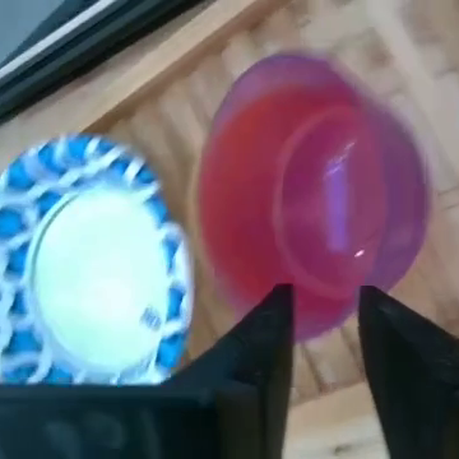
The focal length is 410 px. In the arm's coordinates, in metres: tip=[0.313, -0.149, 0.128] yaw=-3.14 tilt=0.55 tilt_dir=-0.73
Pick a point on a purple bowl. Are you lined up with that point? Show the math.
Purple bowl: at (314, 191)
Going straight down, the gripper lands at: (407, 265)
Error right in the picture ≈ -0.040 m
Error up in the picture ≈ 0.039 m
Picture right, in the arm's axes = (cos(yaw), sin(yaw)) = (cos(-3.14), sin(-3.14)) = (-1.000, -0.002)
Picture up, in the arm's axes = (-sin(yaw), cos(yaw)) = (0.002, -1.000)
Move = error right × picture right + error up × picture up = -0.040 × (-1.000, -0.002) + 0.039 × (0.002, -1.000) = (0.040, -0.039) m
Goal = tip + move = (0.313, -0.149) + (0.040, -0.039) = (0.353, -0.188) m
Distance to move = √(0.040² + (-0.039)²) = 0.056 m
Lined up (within 0.02 m)? 0.056 ≥ 0.02, so no
